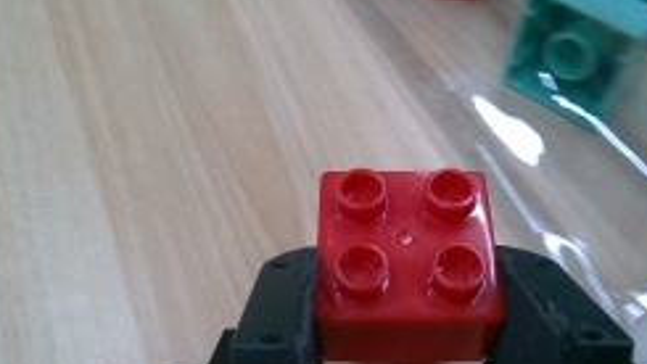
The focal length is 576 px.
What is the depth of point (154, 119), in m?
0.158
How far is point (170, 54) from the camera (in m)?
0.173
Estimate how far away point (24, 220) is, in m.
0.139
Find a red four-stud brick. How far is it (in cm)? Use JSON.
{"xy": [404, 259], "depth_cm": 8.8}
